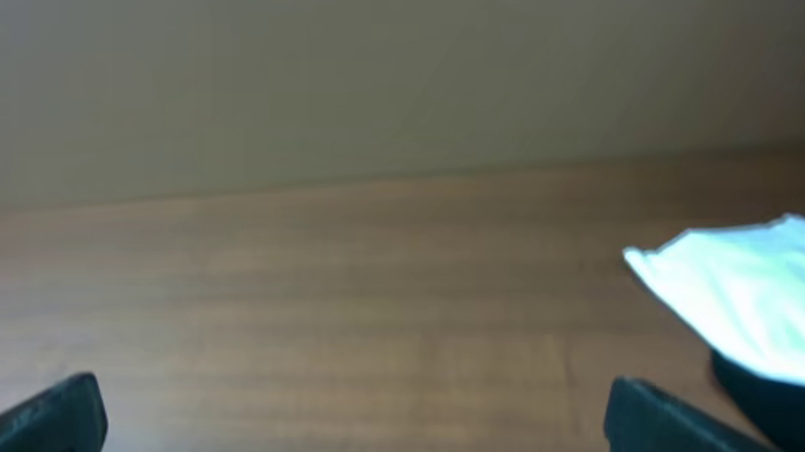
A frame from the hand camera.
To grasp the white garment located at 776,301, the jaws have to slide right.
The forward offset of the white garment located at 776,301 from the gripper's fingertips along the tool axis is 255 mm.
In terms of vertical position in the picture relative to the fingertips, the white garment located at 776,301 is further up.
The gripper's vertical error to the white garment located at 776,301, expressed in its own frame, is 152 mm down.
